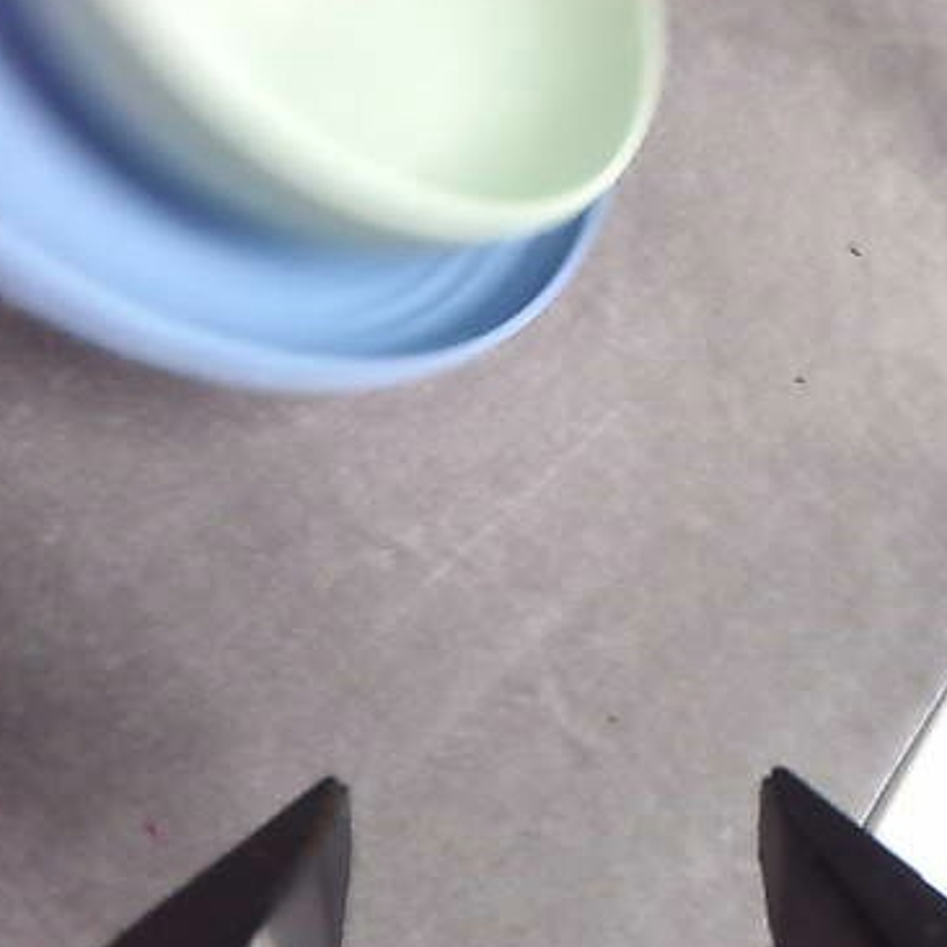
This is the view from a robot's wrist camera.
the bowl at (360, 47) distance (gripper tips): 27.5 cm.
